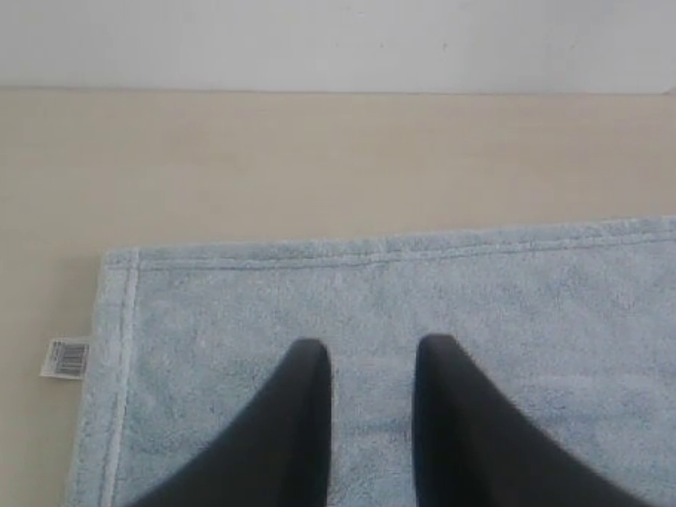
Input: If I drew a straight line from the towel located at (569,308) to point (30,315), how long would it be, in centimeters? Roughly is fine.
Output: about 32cm
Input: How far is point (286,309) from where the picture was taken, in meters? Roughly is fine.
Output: about 0.44m
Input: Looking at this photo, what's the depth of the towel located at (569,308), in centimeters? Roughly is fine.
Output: about 44cm
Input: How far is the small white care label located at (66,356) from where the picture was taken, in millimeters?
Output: about 414mm
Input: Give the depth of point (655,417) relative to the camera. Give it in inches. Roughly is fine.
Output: about 15in
